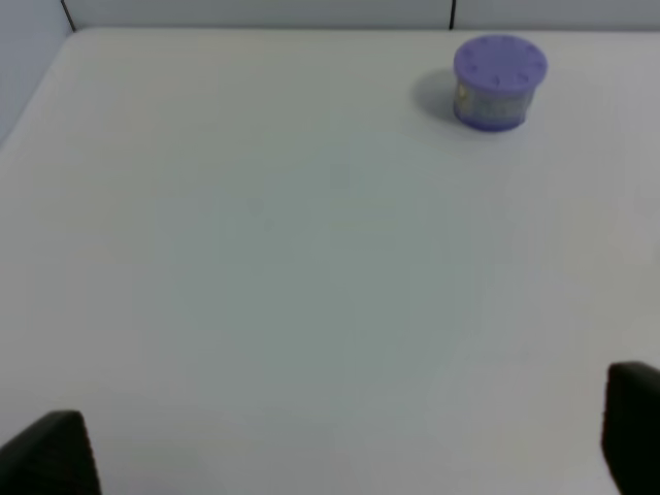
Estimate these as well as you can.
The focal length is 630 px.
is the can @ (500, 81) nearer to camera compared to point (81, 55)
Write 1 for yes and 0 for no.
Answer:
1
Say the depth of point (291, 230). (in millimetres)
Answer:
484 millimetres.
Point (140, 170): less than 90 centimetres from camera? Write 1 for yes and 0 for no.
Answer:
1
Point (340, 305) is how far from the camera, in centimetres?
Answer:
43.6 centimetres.
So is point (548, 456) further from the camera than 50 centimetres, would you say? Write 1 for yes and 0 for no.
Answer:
0
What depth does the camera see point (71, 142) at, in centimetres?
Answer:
55.9 centimetres.
